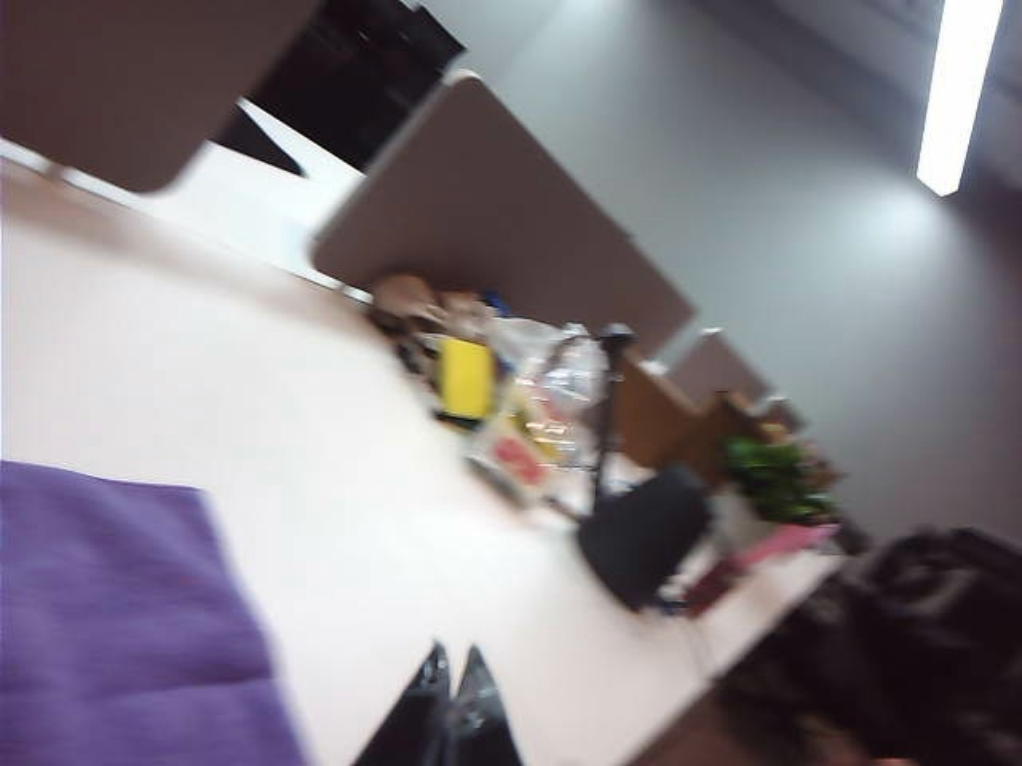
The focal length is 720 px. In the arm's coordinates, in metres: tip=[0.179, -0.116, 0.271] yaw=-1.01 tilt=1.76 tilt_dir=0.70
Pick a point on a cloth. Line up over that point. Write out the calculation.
Cloth: pixel (112, 624)
Where the gripper would land: below the image
Offset right in the image: about -0.061 m
Offset up in the image: about 0.244 m
Image right, in the arm's axes = (cos(yaw), sin(yaw)) = (cos(-1.01), sin(-1.01)) = (0.532, -0.847)
Image up, in the arm's axes = (-sin(yaw), cos(yaw)) = (0.847, 0.532)
Move = offset right * image right + offset up * image up = -0.061 * (0.532, -0.847) + 0.244 * (0.847, 0.532) = (0.174, 0.181) m
New position = tip + move = (0.179, -0.116) + (0.174, 0.181) = (0.353, 0.065) m
Length of the move = sqrt(0.174^2 + 0.181^2) = 0.251 m
Already lined up (within 0.02 m)? 0.251 >= 0.02, so no
